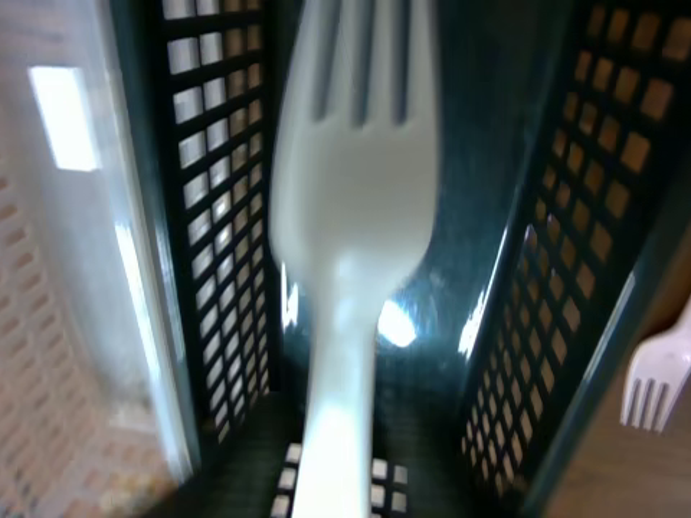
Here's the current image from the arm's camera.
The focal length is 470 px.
Suppose the lens faces south horizontally: is the fork at pixel (667,354) more to the east or west of the image centre?
west

Measuring sideways from the fork at pixel (667,354), which edge of the frame, left or right, could a ruler reach in the shortest distance?
right

